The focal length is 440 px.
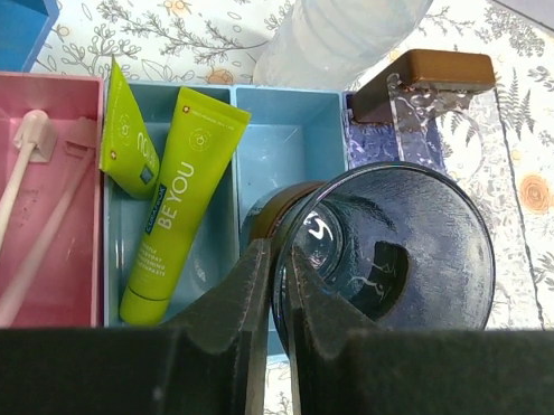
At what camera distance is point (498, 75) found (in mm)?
432

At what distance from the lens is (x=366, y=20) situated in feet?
0.729

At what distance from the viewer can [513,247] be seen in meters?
0.244

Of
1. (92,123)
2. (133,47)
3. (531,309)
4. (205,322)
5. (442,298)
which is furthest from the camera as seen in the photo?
(133,47)

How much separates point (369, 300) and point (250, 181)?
0.164 m

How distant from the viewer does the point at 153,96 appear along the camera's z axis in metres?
0.276

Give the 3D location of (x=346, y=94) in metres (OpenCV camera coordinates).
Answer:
(0.047, -0.076, 0.292)

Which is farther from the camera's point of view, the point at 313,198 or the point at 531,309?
the point at 531,309

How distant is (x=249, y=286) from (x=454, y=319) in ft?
0.319

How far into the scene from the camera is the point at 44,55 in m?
0.309

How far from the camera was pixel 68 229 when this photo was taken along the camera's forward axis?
0.965 ft

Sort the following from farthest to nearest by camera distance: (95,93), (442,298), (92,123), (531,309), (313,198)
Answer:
(92,123), (95,93), (531,309), (442,298), (313,198)

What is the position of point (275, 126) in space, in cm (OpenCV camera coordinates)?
(-0.1, -6.4, 34.9)

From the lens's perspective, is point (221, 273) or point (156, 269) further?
point (221, 273)

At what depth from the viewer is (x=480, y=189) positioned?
244mm

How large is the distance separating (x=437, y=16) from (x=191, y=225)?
325 millimetres

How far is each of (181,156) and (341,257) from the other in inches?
4.41

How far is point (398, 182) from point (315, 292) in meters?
0.073

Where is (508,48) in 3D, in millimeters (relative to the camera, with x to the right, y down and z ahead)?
(238, -163, 441)

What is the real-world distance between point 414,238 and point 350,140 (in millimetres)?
122

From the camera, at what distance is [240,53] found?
353 millimetres

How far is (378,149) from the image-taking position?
292 millimetres

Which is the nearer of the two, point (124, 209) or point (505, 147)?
point (505, 147)
